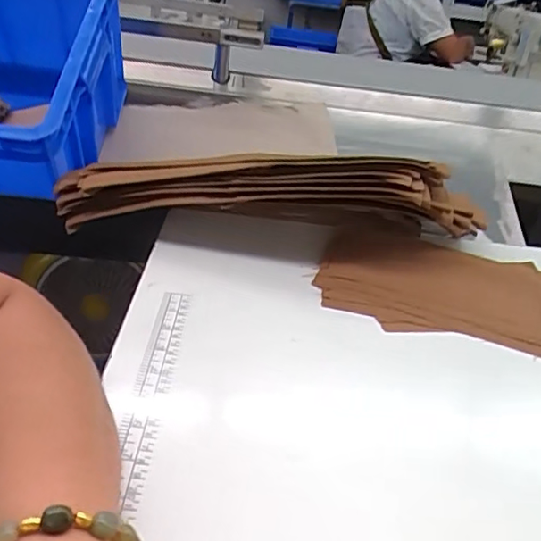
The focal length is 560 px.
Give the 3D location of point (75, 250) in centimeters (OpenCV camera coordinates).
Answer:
(-23.7, -2.4, 67.9)

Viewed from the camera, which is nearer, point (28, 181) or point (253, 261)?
point (253, 261)

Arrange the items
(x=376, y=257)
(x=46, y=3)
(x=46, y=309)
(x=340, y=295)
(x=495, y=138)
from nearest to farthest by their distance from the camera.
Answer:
(x=46, y=309)
(x=340, y=295)
(x=376, y=257)
(x=46, y=3)
(x=495, y=138)

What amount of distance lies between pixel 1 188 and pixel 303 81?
0.525 m

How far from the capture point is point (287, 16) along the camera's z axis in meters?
2.721

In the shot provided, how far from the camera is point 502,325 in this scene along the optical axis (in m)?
0.482

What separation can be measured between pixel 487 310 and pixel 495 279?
6.0cm

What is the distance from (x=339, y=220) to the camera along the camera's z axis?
595 mm

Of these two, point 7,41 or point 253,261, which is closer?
point 253,261

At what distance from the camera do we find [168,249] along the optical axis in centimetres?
52.7

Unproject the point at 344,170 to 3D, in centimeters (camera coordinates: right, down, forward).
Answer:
(6.8, -9.3, 51.7)

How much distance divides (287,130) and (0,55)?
1.470 feet

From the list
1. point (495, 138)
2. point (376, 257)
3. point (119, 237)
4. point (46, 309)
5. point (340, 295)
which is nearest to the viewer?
point (46, 309)

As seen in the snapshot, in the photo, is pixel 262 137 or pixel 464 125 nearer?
pixel 262 137

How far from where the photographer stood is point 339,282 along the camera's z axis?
0.511m

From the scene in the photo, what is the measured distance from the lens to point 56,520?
0.205 m

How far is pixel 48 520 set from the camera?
20.4cm

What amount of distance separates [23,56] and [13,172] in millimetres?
353

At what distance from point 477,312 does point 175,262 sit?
0.272 m

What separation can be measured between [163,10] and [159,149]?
63.1 centimetres

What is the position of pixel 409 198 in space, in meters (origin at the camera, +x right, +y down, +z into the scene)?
(0.127, -0.066, 0.511)

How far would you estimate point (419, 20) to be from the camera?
6.238 feet

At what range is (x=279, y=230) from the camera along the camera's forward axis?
61.5cm
